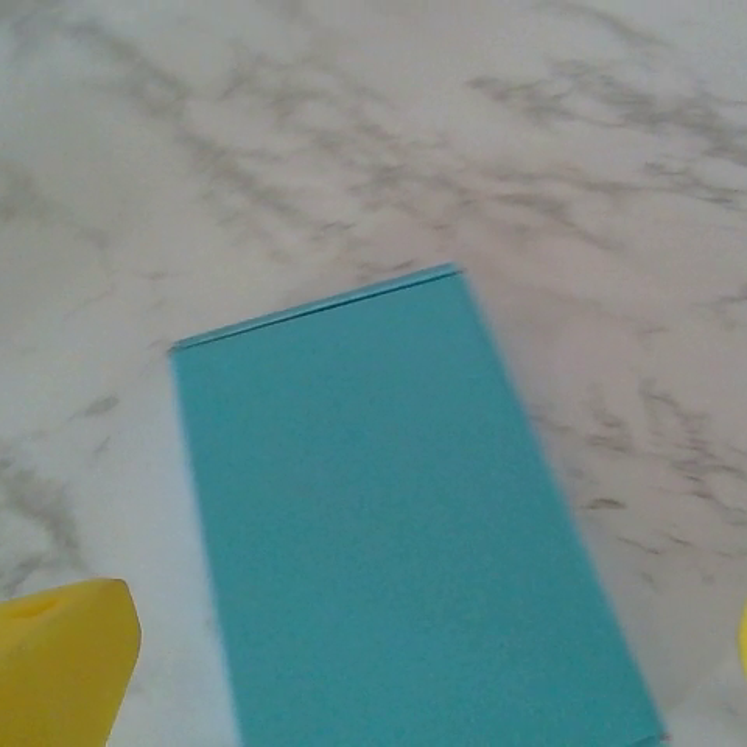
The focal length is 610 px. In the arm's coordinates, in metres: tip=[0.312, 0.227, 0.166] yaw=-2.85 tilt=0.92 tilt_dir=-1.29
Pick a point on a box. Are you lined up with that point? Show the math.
Box: pixel (388, 514)
Going straight down, the gripper lands at: (435, 662)
Offset right in the image ≈ -0.018 m
Offset up in the image ≈ 0.049 m
Image right, in the arm's axes = (cos(yaw), sin(yaw)) = (cos(-2.85), sin(-2.85)) = (-0.958, -0.287)
Image up, in the arm's axes = (-sin(yaw), cos(yaw)) = (0.287, -0.958)
Move = offset right × image right + offset up × image up = -0.018 × (-0.958, -0.287) + 0.049 × (0.287, -0.958) = (0.031, -0.042) m
Goal = tip + move = (0.312, 0.227) + (0.031, -0.042) = (0.343, 0.185) m
Distance to move = √(0.031² + (-0.042)²) = 0.052 m
Lined up (within 0.02 m)? 0.052 ≥ 0.02, so no
